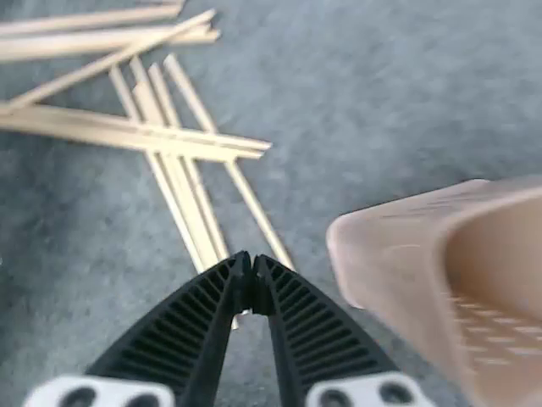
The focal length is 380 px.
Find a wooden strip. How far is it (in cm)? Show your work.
Location: (63, 82)
Edge pixels: (10, 106), (213, 15)
Span in the image = sqrt((213 - 10)**2 + (106 - 15)**2) = 222 px
Actual span ~ 16.1 cm
Distance = focal length * actual span / span in the image = 380 * 16.1 / 222 = 27.6 cm
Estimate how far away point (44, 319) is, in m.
0.267
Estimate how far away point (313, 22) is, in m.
0.303
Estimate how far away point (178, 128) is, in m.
0.284
